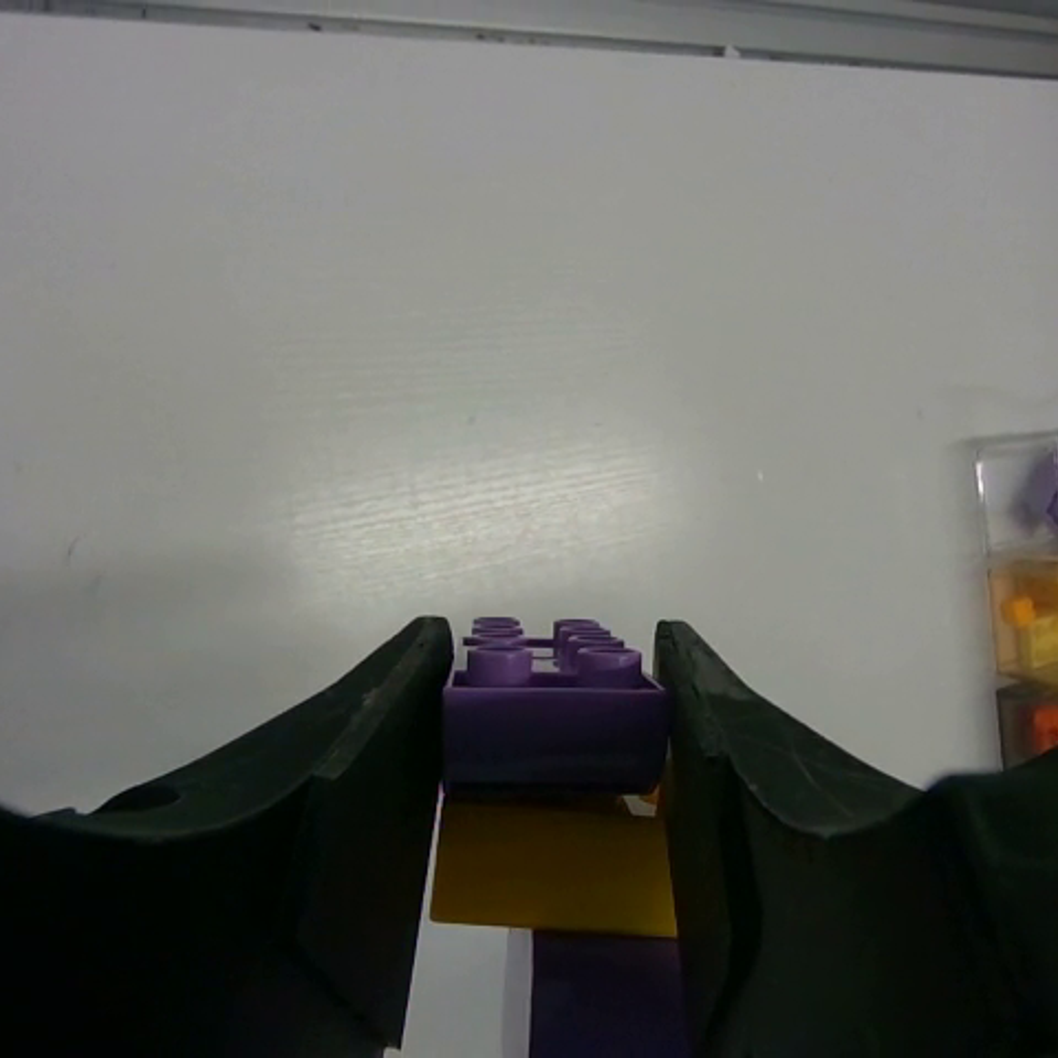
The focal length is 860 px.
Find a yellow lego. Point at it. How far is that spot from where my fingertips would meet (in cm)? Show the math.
Where the fingertips would meet: at (549, 635), depth ≈ 14.9 cm
Yellow lego: at (580, 869), depth ≈ 12.1 cm
Forward = object depth - fingertip depth = 12.1 - 14.9 = -2.8 cm
Right of the fingertips ≈ 0.5 cm
Down from the fingertips ≈ 3.0 cm
Straight-line distance = sqrt(forward^2 + right^2 + down^2) = sqrt((-2.8)^2 + 0.5^2 + 3.0^2) = 4.1 cm
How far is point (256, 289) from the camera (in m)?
0.38
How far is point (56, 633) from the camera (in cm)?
34.5
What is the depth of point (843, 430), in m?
0.52
